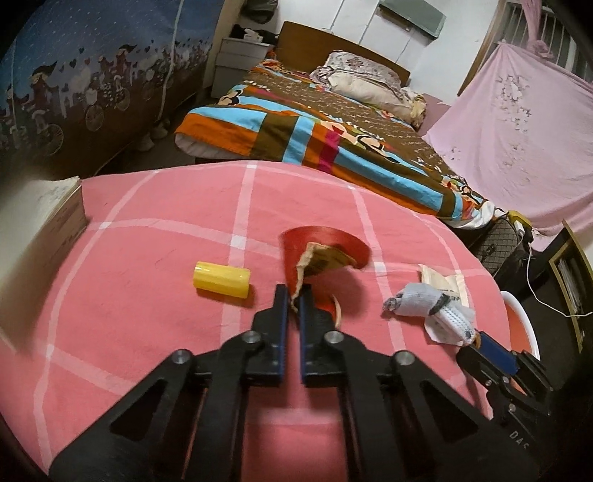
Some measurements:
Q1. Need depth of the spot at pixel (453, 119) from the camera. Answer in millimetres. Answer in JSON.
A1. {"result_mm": 1243}

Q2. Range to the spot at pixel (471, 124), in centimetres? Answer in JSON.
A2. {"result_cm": 108.4}

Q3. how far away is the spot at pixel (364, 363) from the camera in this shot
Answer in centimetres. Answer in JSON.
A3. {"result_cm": 6.4}

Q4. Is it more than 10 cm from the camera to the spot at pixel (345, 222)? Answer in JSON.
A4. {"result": true}

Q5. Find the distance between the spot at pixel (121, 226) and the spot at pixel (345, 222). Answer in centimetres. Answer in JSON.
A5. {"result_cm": 17.6}

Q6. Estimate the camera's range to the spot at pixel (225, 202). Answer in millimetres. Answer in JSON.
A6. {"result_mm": 165}

